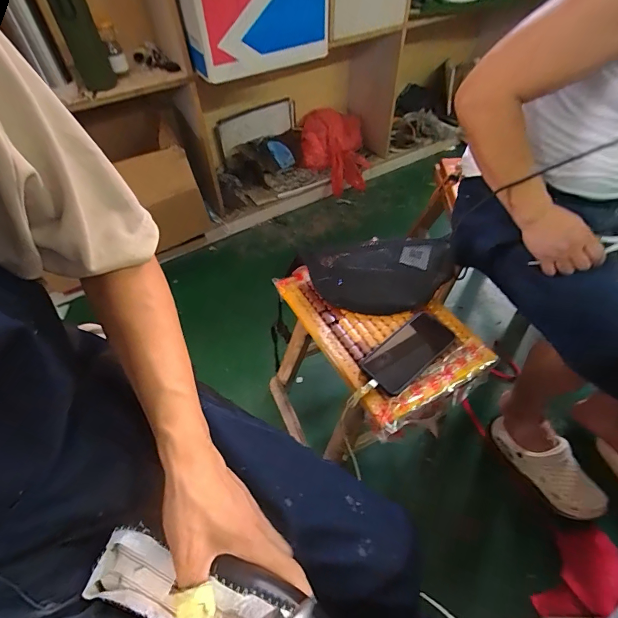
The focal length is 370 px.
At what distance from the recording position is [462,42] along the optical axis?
157.1cm

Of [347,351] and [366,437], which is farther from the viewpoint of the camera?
[366,437]

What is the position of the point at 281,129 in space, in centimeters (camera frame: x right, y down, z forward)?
(-12.4, -78.2, 162.5)

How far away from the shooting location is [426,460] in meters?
1.022

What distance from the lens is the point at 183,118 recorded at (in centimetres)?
128.1

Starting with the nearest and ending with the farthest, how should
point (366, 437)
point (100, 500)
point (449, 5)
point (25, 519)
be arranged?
point (25, 519) < point (100, 500) < point (366, 437) < point (449, 5)

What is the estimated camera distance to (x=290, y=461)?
0.435 meters

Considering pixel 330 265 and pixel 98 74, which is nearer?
pixel 330 265

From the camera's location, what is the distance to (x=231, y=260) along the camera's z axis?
1463mm

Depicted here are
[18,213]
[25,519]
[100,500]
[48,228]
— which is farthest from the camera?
[100,500]

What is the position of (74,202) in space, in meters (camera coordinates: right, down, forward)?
(-0.184, -0.083, 0.288)

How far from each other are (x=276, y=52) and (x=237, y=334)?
2.836 feet

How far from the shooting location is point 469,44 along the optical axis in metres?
1.572

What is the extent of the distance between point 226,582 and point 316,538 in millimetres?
130

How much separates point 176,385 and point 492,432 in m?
0.909

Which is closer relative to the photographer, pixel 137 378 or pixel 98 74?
pixel 137 378

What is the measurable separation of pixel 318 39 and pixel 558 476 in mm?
1314

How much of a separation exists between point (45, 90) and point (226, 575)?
0.401 metres

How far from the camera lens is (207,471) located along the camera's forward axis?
32.5 cm

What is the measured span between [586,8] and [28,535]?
0.842 metres

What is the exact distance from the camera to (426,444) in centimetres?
103.2

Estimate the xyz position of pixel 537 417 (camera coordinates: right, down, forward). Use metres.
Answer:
(0.546, 0.260, 0.907)

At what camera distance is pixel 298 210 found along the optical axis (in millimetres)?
1586
